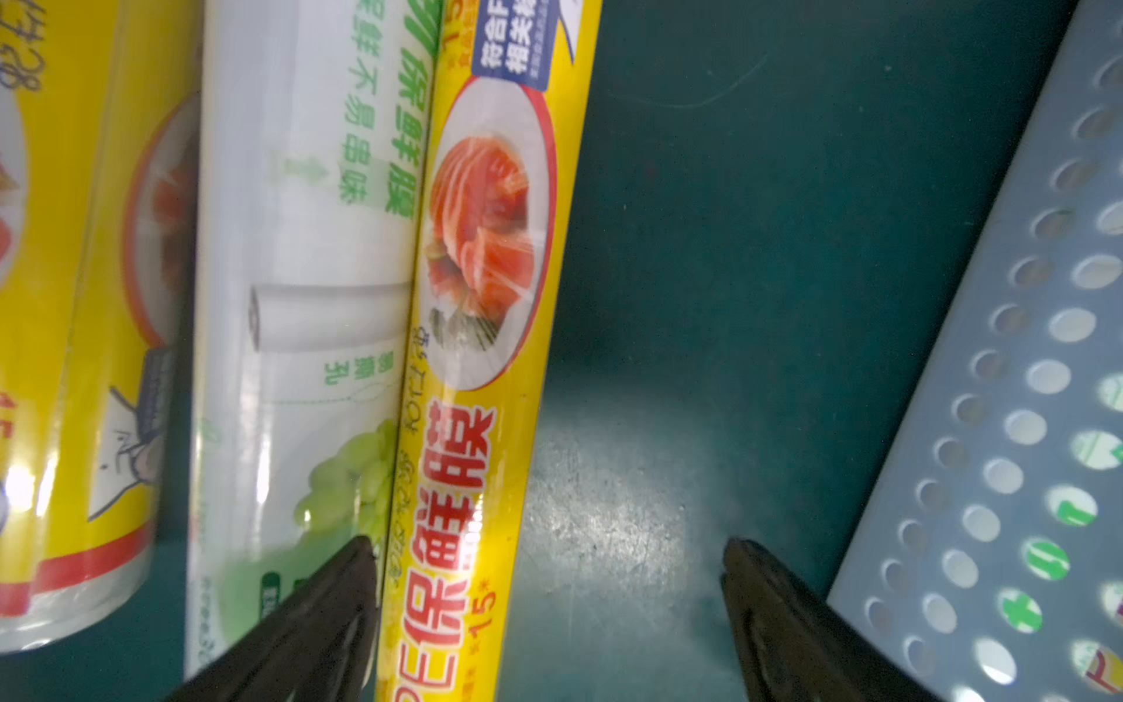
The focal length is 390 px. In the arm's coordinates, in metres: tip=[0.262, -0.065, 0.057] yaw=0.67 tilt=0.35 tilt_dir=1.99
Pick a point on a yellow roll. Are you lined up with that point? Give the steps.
Yellow roll: pixel (486, 365)
Spot straight below the gripper: (545, 471)
Error right in the image ≈ -0.016 m
Error up in the image ≈ 0.044 m
Image right, in the arm's axes = (cos(yaw), sin(yaw)) = (cos(0.67), sin(0.67)) = (0.784, 0.621)
Image up, in the arm's axes = (-sin(yaw), cos(yaw)) = (-0.621, 0.784)
Move = error right × image right + error up × image up = -0.016 × (0.784, 0.621) + 0.044 × (-0.621, 0.784) = (-0.040, 0.025) m
New position = tip + move = (0.262, -0.065) + (-0.040, 0.025) = (0.222, -0.040) m
Distance to move = √((-0.040)² + 0.025²) = 0.047 m
Lined up (within 0.02 m)? 0.047 ≥ 0.02, so no
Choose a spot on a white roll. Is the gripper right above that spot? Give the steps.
White roll: pixel (303, 242)
Spot straight below the gripper: (545, 471)
Error right in the image ≈ -0.053 m
Error up in the image ≈ 0.070 m
Image right, in the arm's axes = (cos(yaw), sin(yaw)) = (cos(0.67), sin(0.67)) = (0.784, 0.621)
Image up, in the arm's axes = (-sin(yaw), cos(yaw)) = (-0.621, 0.784)
Move = error right × image right + error up × image up = -0.053 × (0.784, 0.621) + 0.070 × (-0.621, 0.784) = (-0.085, 0.022) m
New position = tip + move = (0.262, -0.065) + (-0.085, 0.022) = (0.177, -0.043) m
Distance to move = √((-0.085)² + 0.022²) = 0.088 m
Lined up (within 0.02 m)? 0.088 ≥ 0.02, so no
